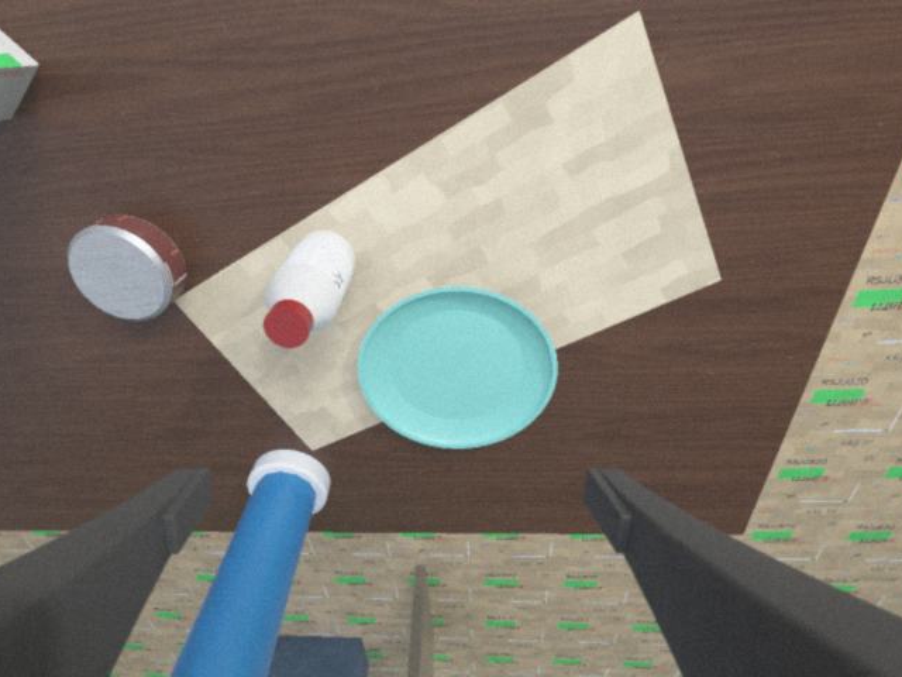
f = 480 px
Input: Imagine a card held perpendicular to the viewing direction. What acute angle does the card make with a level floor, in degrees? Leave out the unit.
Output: 32
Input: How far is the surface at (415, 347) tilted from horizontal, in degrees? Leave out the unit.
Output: 0
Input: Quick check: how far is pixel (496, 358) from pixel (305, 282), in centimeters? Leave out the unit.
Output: 20.1
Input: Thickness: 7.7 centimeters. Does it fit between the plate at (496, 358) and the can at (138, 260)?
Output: Yes.
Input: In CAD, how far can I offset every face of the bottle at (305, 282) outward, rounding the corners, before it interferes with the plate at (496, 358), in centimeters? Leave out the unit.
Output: 3.9
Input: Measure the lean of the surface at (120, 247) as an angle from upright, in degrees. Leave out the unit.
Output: 90
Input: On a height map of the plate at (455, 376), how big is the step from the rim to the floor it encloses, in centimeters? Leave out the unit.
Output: 1.2
